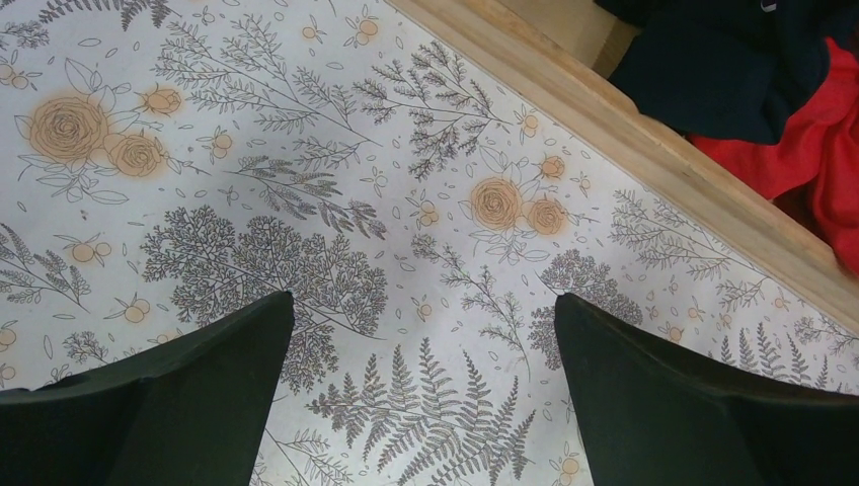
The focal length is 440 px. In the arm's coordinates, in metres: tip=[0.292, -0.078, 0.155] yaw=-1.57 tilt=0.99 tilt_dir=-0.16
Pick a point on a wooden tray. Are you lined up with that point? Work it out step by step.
Wooden tray: at (478, 25)
Where the gripper would land if lowered vertically: (376, 296)
Gap right in the picture ≈ 0.060 m
Gap up in the picture ≈ 0.179 m
Picture right, in the arm's axes = (cos(yaw), sin(yaw)) = (cos(-1.57), sin(-1.57)) = (0.001, -1.000)
Picture up, in the arm's axes = (-sin(yaw), cos(yaw)) = (1.000, 0.001)
Move = gap right · picture right + gap up · picture up = 0.060 · (0.001, -1.000) + 0.179 · (1.000, 0.001) = (0.179, -0.060) m
Goal = tip + move = (0.292, -0.078) + (0.179, -0.060) = (0.471, -0.138) m
Distance to move = √(0.179² + (-0.060)²) = 0.189 m
Lined up (within 0.02 m)? 0.189 ≥ 0.02, so no
